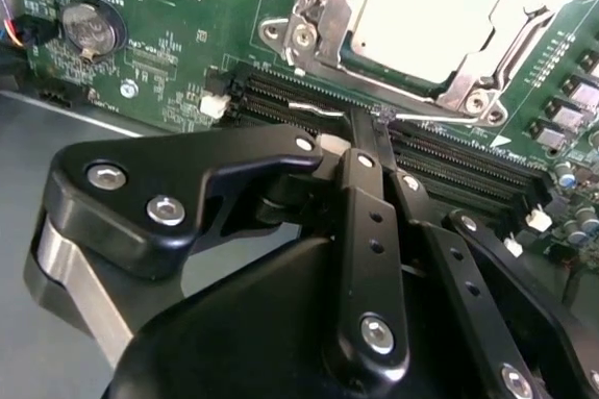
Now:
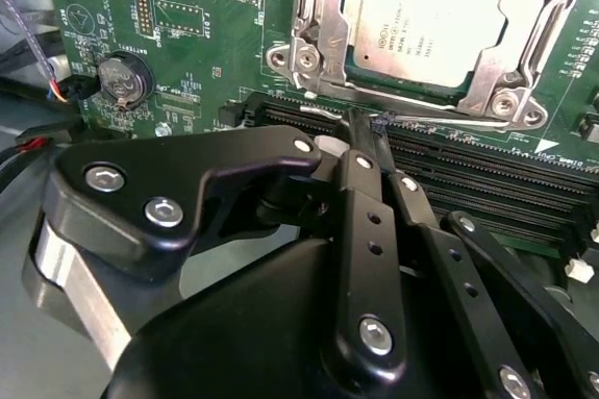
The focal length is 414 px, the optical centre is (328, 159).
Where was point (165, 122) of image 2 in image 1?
[132, 80]
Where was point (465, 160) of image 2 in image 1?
[433, 148]
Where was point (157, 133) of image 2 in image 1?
[122, 92]
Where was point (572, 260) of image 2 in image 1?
[506, 240]
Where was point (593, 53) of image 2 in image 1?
[553, 68]
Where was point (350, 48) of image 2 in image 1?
[349, 33]
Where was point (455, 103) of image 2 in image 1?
[435, 97]
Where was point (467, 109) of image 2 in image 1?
[444, 104]
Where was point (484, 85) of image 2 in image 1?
[464, 85]
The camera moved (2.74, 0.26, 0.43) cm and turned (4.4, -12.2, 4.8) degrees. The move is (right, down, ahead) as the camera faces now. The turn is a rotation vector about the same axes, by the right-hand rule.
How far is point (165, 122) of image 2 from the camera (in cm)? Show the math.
In image 1: (132, 80)
Lens distortion: small
With the camera's turn undone = (132, 80) rotated by (-4.4, 12.2, -4.8) degrees = (229, 129)
Shift in x = 229 - 165 = 64 px
Pixels from centre = 229 - 328 = -99 px
Depth = (focal length · move right - pixels from centre · move ahead) / shift = (414 · 2.74 - (-99) · 0.43) / 64 = (1134.36 - (-42.57)) / 64 = 1176.93 / 64 = 18.4 cm
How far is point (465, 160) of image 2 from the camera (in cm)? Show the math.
In image 1: (433, 148)
Lens distortion: small
With the camera's turn undone = (433, 148) rotated by (-4.4, 12.2, -4.8) degrees = (534, 167)
Shift in x = 534 - 465 = 69 px
Pixels from centre = 534 - 328 = 206 px
Depth = (focal length · move right - pixels from centre · move ahead) / shift = (414 · 2.74 - 206 · 0.43) / 69 = (1134.36 - 88.58) / 69 = 1045.78 / 69 = 15.2 cm
